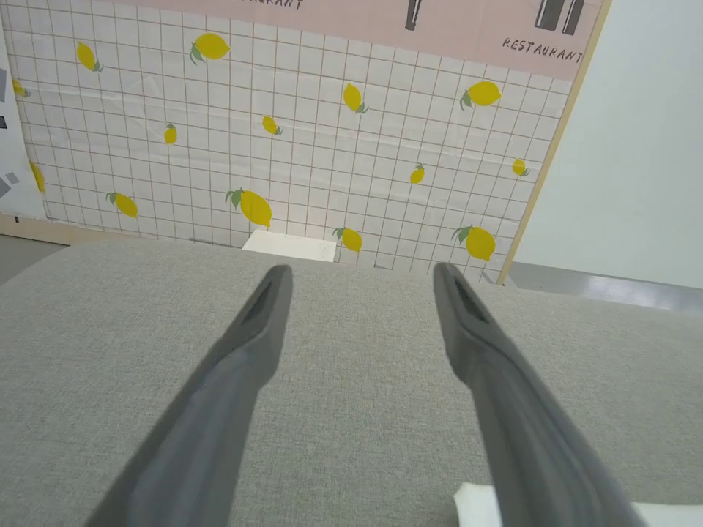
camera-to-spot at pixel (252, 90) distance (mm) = 756
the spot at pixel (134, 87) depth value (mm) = 757
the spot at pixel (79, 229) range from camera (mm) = 934
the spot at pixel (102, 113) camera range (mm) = 786
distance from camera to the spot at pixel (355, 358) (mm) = 289
